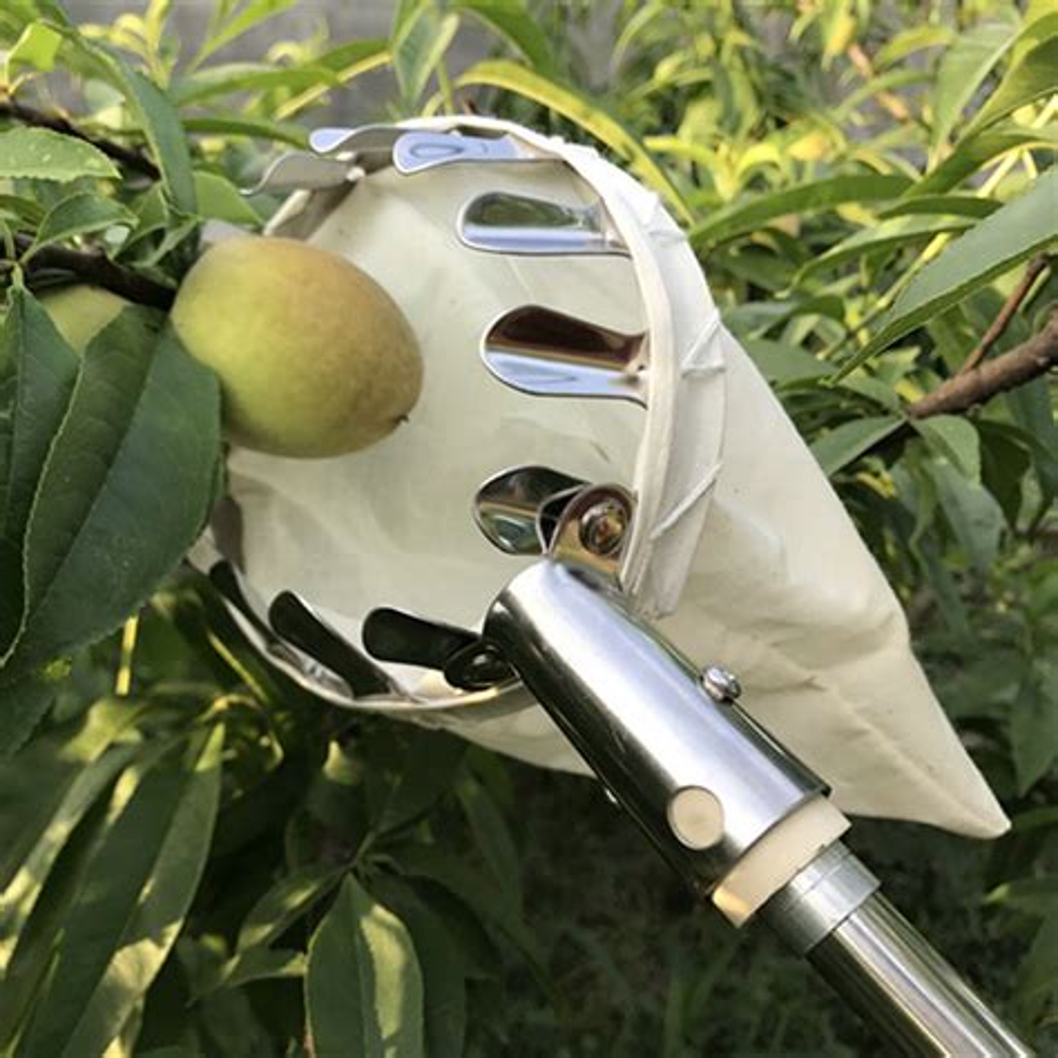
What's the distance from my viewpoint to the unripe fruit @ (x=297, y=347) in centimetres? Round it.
The depth of the unripe fruit @ (x=297, y=347) is 43 cm.

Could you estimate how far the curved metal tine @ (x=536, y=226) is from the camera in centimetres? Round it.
The distance from the camera to the curved metal tine @ (x=536, y=226) comes out to 43 cm.

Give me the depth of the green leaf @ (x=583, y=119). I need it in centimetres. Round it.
Measured from the camera, the green leaf @ (x=583, y=119) is 61 cm away.

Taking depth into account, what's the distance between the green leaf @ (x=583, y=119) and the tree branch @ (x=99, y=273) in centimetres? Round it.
As the crow flies, the green leaf @ (x=583, y=119) to the tree branch @ (x=99, y=273) is 22 cm.

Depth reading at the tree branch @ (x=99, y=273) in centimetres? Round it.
Seen from the camera, the tree branch @ (x=99, y=273) lies at a depth of 44 cm.

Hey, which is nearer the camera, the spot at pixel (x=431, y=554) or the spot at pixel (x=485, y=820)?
Between the spot at pixel (x=431, y=554) and the spot at pixel (x=485, y=820), the one closer to the camera is the spot at pixel (x=431, y=554).

